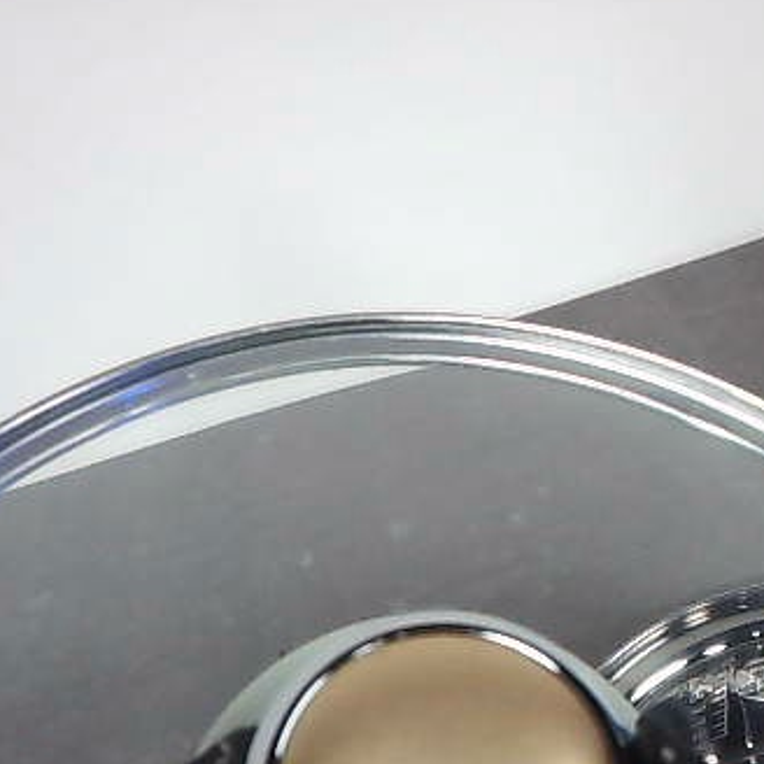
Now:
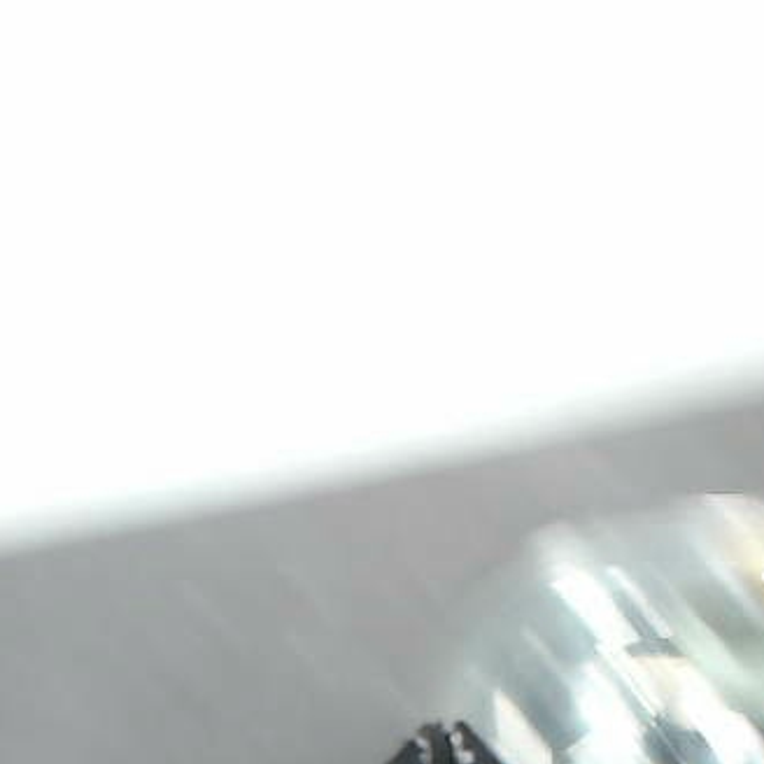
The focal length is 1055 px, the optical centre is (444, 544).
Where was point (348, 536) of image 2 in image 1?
[440, 459]
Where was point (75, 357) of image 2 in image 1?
[148, 287]
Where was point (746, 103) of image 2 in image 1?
out of view
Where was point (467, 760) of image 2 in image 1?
on the gripper
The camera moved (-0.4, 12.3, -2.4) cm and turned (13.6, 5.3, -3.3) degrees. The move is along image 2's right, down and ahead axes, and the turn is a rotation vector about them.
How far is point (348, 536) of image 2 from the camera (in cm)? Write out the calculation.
Same point in image 1: (440, 459)
Lens distortion: small
Corrected for the turn = (440, 459) rotated by (-13.6, -5.3, 3.3) degrees = (339, 708)
Parallax in y = 708 − 536 = 172 px
Pixels from centre = 708 − 544 = 164 px
Depth = (focal length × move down − pixels from centre × move ahead) / parallax = (1055 × 12.3 − 164 × (-2.4)) / 172 = (12976.5 − (-393.6)) / 172 = 13370.1 / 172 = 77.7 cm
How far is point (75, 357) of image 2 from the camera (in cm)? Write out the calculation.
Same point in image 1: (148, 287)
Lens distortion: small
Corrected for the turn = (148, 287) rotated by (-13.6, -5.3, 3.3) degrees = (59, 519)
Parallax in y = 519 − 357 = 162 px
Pixels from centre = 519 − 544 = -25 px
Depth = (focal length × move down − pixels from centre × move ahead) / parallax = (1055 × 12.3 − (-25) × (-2.4)) / 162 = (12976.5 − 60) / 162 = 12916.5 / 162 = 79.7 cm
